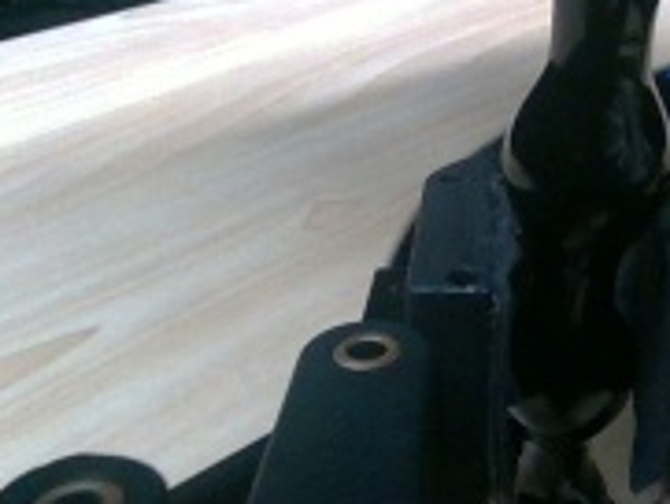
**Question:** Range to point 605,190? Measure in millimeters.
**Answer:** Approx. 84 millimeters

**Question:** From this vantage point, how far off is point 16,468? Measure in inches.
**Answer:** Approx. 7.6 inches

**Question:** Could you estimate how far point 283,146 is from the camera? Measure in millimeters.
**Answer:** Approx. 288 millimeters

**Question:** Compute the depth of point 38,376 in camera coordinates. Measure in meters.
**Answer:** Approx. 0.215 meters

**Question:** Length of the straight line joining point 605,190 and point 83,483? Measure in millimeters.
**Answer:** Approx. 56 millimeters

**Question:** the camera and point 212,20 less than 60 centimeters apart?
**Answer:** Yes

